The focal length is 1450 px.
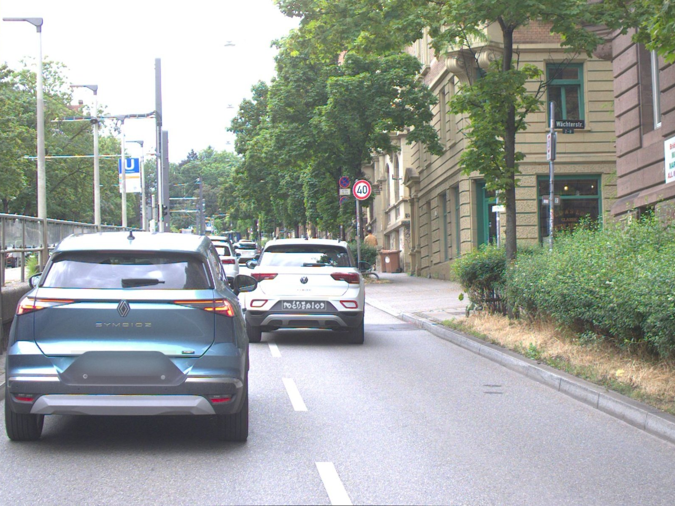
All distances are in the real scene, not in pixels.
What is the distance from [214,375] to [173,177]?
5315cm

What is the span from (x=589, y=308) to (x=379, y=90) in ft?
95.8

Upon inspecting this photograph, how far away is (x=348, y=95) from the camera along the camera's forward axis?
42763 mm

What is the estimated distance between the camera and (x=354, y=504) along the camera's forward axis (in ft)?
27.7

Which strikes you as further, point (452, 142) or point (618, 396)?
point (452, 142)

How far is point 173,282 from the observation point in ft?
31.9

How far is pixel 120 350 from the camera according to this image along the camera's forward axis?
954 centimetres

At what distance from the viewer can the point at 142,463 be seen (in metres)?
9.81

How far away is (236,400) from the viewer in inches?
379

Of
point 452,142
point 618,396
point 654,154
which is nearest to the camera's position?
point 618,396

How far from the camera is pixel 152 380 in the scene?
9.57 meters

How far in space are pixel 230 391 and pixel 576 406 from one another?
16.3 ft

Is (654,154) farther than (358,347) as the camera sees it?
Yes

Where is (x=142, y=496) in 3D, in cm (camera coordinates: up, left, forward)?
(-145, 117, 865)

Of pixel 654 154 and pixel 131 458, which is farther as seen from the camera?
pixel 654 154

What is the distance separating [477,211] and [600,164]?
3.89m

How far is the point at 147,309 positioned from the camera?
9.53 meters

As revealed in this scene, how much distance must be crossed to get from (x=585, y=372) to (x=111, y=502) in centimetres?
760

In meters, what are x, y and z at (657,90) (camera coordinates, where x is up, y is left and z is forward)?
(2.81, -5.59, 25.31)

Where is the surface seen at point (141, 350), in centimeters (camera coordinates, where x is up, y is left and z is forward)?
(-64, 130, 956)

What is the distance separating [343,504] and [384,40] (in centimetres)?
1569

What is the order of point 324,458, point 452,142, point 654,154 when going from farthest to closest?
point 452,142 → point 654,154 → point 324,458

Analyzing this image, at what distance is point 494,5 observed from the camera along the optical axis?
18.8 meters
